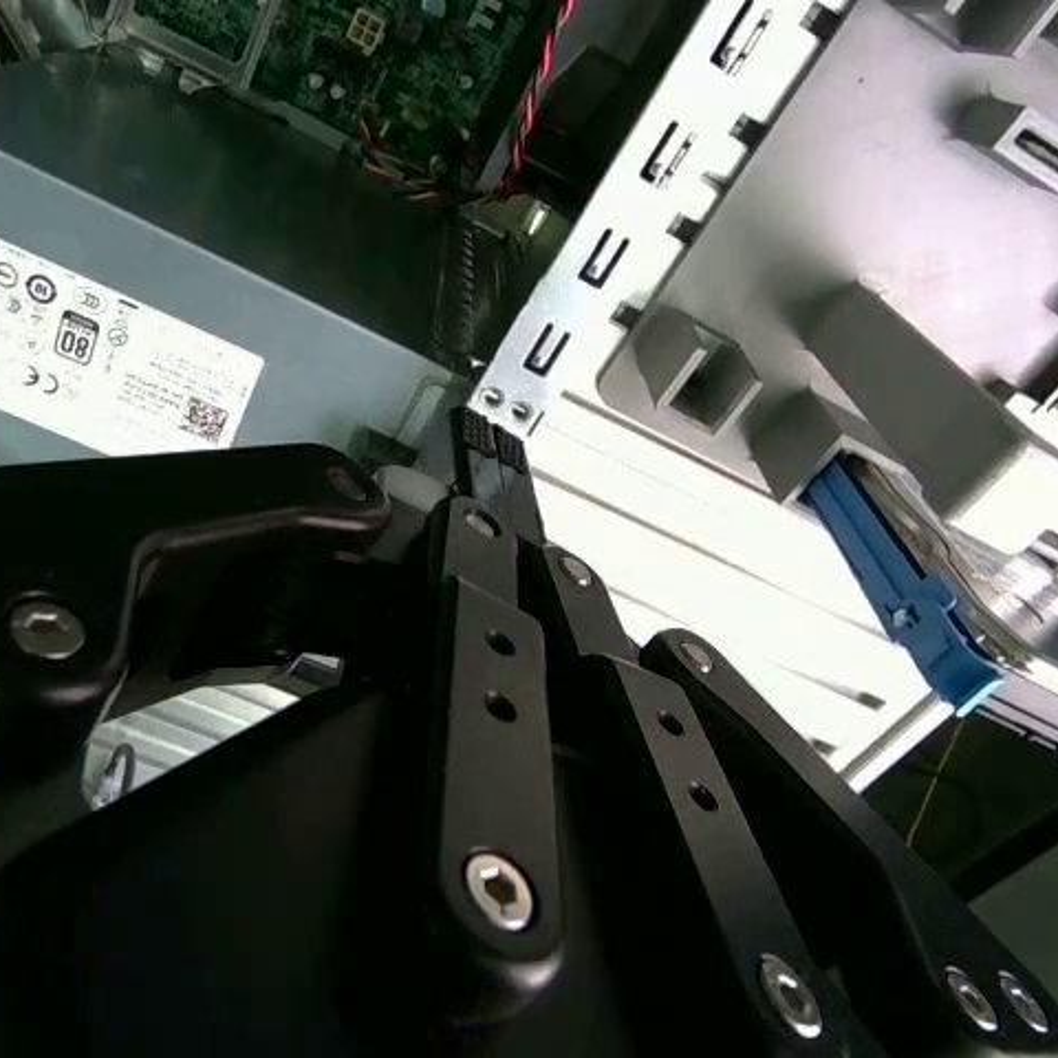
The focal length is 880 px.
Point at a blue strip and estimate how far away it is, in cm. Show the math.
Position in the image: (915, 605)
Edge pixels: (875, 608), (922, 569)
Span in the image = √((922 − 875)² + (608 − 569)²) = 61 px
Real span ≈ 1.9 cm
Distance = focal length × real span ÷ span in the image = 880 × 1.9 ÷ 61 = 27.4 cm
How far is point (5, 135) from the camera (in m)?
0.190
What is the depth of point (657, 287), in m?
0.349
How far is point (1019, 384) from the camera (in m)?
0.355
